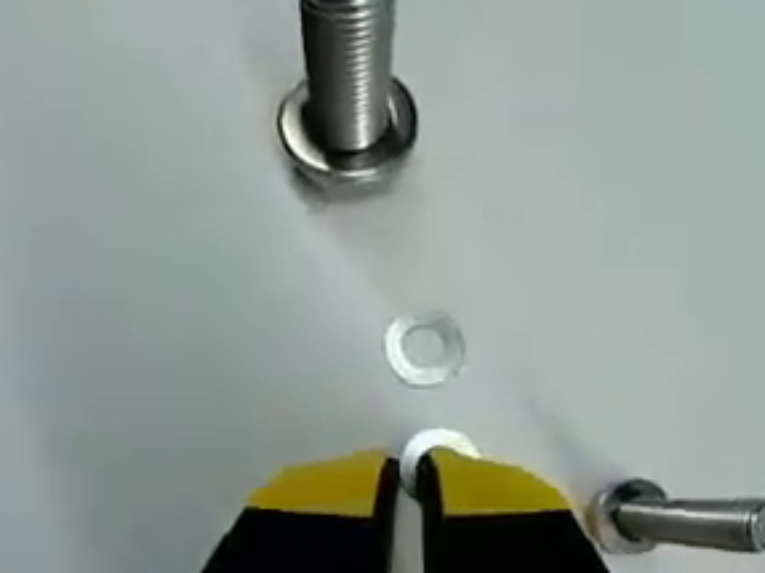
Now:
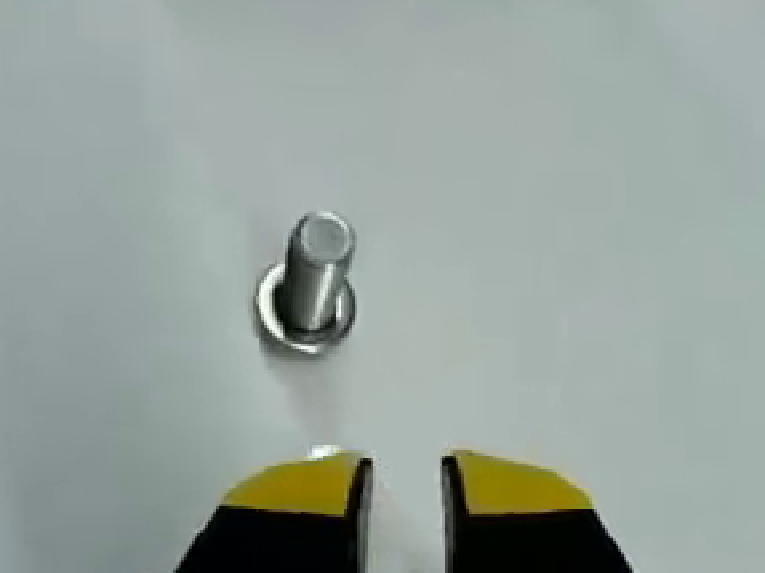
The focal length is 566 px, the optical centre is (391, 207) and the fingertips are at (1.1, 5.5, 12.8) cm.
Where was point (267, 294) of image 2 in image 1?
[294, 117]
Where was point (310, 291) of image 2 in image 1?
[346, 84]
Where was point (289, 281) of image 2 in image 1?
[316, 88]
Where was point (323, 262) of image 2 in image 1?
out of view
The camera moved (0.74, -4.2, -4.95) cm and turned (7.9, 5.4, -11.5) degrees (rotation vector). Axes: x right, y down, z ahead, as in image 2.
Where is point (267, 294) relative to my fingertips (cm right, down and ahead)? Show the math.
Match in image 1: (294, 117)
Lens distortion: small
With the camera's turn undone = (294, 117) rotated by (-7.9, -5.4, 11.5) degrees = (253, 171)
Shift in y = 171 - 294 = -123 px
Pixels from centre = 171 - 207 = -36 px
Depth = (focal length * move down - pixels from centre * move ahead) / shift = (566 * (-4.2) - (-36) * (-4.95)) / (-123) = (-2377.2 - 178.2) / (-123) = -2555.4 / (-123) = 20.8 cm
Right of the camera = (x - centre x) * depth / focal length = (267 - 391) * 20.8 / 566 = -4.6 cm
Down from the camera = (y - centre y) * depth / focal length = (294 - 207) * 20.8 / 566 = 3.2 cm
From the fingertips = (right, down, depth) - fingertips = (-4.6, 3.2, 20.8) - (1.1, 5.5, 12.8) = (-5.7, -2.3, 8.0) cm
Between the fingers? no
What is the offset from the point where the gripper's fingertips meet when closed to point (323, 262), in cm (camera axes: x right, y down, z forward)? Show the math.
Match in image 1: out of view, so can't triangulate
Estimated depth: about 15.5 cm
Right of the camera = (x - centre x) * depth / focal length = (323 - 391) * 15.5 / 566 = -1.9 cm
Down from the camera = (y - centre y) * depth / focal length = (262 - 207) * 15.5 / 566 = 1.5 cm
From the fingertips = (right, down, depth) - fingertips = (-1.9, 1.5, 15.5) - (1.1, 5.5, 12.8) = (-3.0, -4.0, 2.7) cm
Between the fingers? no
